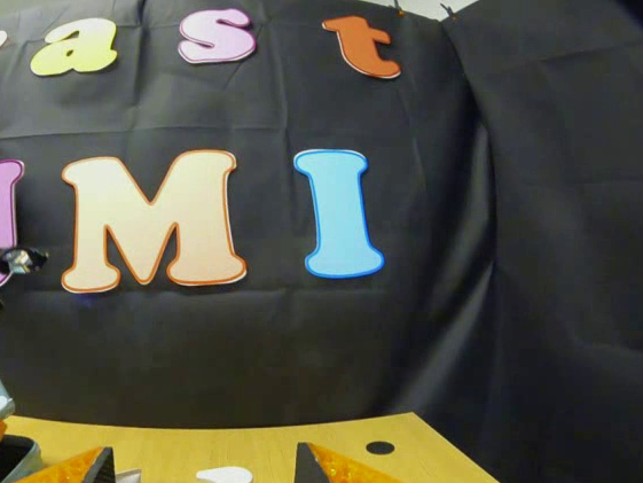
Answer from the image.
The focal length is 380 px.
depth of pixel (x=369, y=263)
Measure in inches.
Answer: It's roughly 30.5 inches from the lens.
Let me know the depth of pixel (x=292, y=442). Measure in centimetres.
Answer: Roughly 60.3 centimetres from the viewpoint.
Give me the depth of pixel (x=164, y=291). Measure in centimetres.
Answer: Estimated at 63.7 centimetres.
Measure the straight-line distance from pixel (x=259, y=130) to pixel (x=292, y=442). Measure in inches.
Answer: I'd say 30.0 inches.
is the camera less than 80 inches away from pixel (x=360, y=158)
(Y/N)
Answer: Y.
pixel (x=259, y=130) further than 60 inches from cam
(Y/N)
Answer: N.
